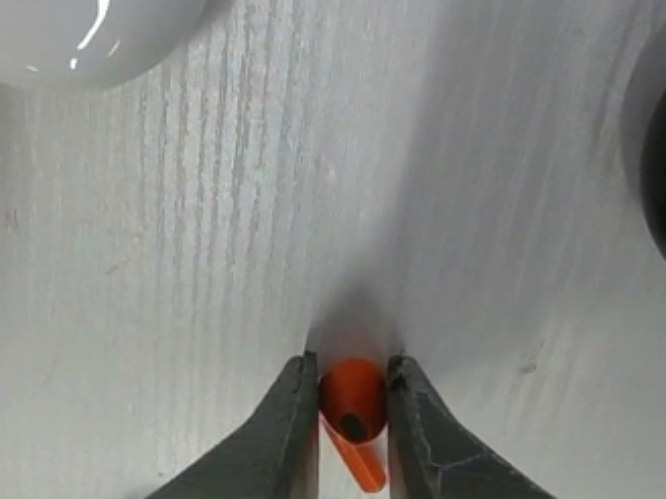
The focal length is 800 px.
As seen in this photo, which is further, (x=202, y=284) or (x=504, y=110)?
(x=202, y=284)

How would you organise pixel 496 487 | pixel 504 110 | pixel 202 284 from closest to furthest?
pixel 496 487, pixel 504 110, pixel 202 284

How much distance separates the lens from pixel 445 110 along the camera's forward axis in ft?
0.41

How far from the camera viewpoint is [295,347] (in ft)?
0.49

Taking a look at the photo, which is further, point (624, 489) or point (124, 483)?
point (124, 483)

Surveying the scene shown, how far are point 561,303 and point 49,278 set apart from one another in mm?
96

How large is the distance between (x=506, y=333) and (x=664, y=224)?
3.8 cm

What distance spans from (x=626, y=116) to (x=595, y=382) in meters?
0.05

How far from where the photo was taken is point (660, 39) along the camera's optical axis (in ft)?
0.38

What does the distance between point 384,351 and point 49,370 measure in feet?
0.23

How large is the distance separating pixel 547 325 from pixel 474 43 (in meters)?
0.05

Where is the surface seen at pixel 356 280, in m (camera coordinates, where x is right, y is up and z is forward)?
(0.004, -0.006, 0.142)

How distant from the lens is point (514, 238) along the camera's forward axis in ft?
0.44

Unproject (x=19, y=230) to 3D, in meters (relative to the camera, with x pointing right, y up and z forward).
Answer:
(-0.058, 0.003, 0.150)

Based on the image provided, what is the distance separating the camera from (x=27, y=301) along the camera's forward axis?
156 millimetres

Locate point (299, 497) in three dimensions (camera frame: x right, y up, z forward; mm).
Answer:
(-4, -29, 91)

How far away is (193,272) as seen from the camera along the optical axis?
0.15m

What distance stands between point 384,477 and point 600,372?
4.7 cm

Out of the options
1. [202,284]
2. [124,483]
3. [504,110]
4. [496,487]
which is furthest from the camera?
[124,483]

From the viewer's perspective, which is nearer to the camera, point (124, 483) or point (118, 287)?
point (118, 287)

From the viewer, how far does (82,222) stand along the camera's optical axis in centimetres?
14.7

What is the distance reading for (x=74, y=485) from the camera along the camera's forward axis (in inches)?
6.96

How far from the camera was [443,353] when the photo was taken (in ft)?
0.48
